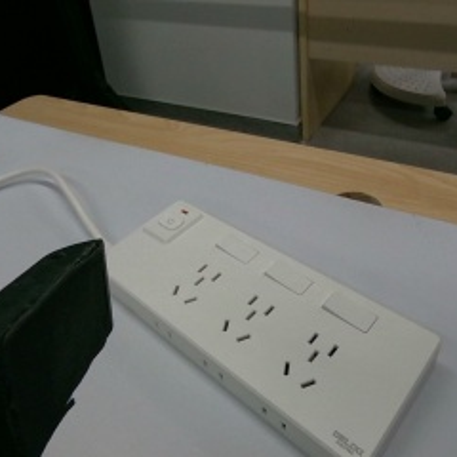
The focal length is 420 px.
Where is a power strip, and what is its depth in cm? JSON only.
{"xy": [315, 355], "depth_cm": 21.9}
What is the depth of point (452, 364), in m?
0.234
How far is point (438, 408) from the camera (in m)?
0.216
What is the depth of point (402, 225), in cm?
32.1
